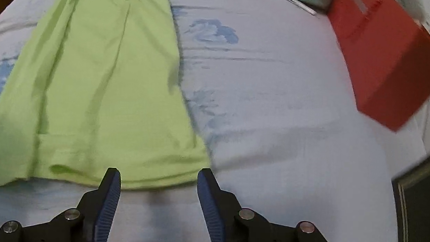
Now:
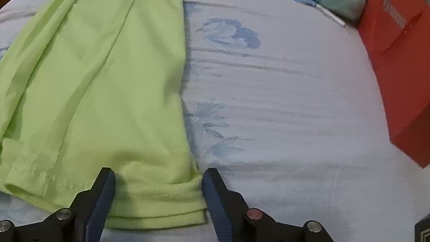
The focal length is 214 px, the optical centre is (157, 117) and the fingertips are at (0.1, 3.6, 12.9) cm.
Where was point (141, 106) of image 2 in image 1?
[152, 96]
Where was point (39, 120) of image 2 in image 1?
[68, 116]
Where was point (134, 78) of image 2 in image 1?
[141, 75]
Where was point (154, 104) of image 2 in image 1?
[162, 94]
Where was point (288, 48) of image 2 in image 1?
[262, 40]
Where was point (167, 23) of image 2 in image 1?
[160, 27]
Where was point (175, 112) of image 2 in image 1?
[178, 99]
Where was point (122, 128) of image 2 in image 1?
[139, 115]
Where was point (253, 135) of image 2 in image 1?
[238, 111]
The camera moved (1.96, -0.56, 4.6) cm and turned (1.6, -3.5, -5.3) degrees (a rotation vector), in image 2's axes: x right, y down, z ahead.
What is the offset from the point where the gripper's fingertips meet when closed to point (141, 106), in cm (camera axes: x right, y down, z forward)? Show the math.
Same point in image 1: (152, 96)
Lens distortion: small
Corrected for the turn = (152, 96) rotated by (-1.6, 3.5, 5.3) degrees = (167, 102)
Parallax in x = 167 - 141 = 26 px
Pixels from centre = 167 - 157 = 10 px
Depth = (focal length * move right - pixels from centre * move ahead) / parallax = (214 * 1.96 - 10 * 4.6) / 26 = (419.44 - 46) / 26 = 373.44 / 26 = 14.4 cm
Right of the camera = (x - centre x) * depth / focal length = (141 - 157) * 14.4 / 214 = -1.1 cm
Down from the camera = (y - centre y) * depth / focal length = (106 - 117) * 14.4 / 214 = -0.7 cm
Offset = (right, down, depth) - fingertips = (-1.1, -0.7, 14.4) - (0.1, 3.6, 12.9) = (-1.2, -4.3, 1.5) cm
Would the fingertips close on that exact spot? no
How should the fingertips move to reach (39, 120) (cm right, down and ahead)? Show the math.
Same point in image 1: (68, 116)
Lens distortion: too large to triangulate
Estimated depth ≈ 15.4 cm
Right of the camera ≈ -9.5 cm
Down from the camera ≈ 0.2 cm
Offset = (right, down, depth) - fingertips = (-9.5, 0.2, 15.4) - (0.1, 3.6, 12.9) = (-9.6, -3.4, 2.5) cm
Would the fingertips close on that exact spot? no
